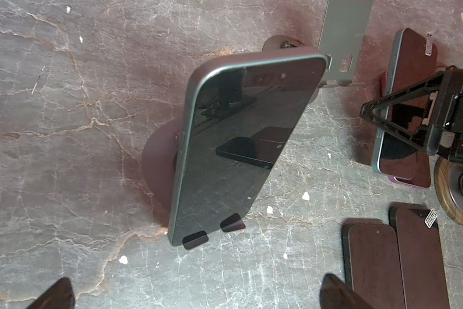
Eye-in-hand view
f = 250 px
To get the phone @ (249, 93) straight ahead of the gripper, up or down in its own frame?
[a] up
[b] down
a
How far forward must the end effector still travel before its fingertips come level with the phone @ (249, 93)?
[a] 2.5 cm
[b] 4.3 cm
b
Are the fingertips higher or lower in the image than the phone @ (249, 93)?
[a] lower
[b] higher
a
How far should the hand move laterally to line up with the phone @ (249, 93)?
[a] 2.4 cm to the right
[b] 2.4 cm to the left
a
